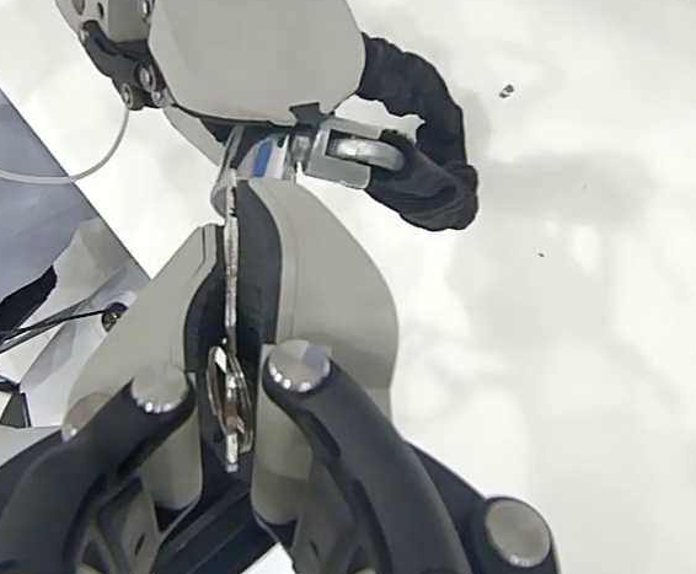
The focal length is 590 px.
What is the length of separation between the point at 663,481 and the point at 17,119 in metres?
0.646

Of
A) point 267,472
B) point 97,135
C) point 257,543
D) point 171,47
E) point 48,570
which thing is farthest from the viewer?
point 257,543

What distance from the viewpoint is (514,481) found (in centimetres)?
41.2

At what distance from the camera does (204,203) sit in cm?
46.0

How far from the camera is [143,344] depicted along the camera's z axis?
9.4cm

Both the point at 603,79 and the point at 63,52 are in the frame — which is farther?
the point at 63,52

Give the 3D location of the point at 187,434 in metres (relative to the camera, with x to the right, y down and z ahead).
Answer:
(-0.023, 0.021, 0.084)

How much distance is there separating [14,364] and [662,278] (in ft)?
2.990

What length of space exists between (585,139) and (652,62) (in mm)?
57

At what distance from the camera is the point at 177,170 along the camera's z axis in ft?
1.524

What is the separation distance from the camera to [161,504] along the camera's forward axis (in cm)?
8.7

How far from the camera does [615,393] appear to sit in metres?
0.387

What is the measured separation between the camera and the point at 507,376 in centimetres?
40.6

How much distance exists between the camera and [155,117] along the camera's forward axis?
1.530 feet

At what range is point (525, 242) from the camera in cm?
39.2

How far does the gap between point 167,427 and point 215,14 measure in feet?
0.366

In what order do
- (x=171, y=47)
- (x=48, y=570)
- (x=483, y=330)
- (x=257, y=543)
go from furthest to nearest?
(x=257, y=543) → (x=483, y=330) → (x=171, y=47) → (x=48, y=570)

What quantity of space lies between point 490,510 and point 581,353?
0.334 m

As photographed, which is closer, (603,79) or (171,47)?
(171,47)

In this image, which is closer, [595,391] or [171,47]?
[171,47]

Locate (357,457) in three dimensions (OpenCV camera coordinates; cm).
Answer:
(0.1, 2.1, 7.8)

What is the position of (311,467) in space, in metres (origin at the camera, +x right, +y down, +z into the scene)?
(-0.005, 0.025, 0.087)

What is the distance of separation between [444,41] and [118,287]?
596 millimetres
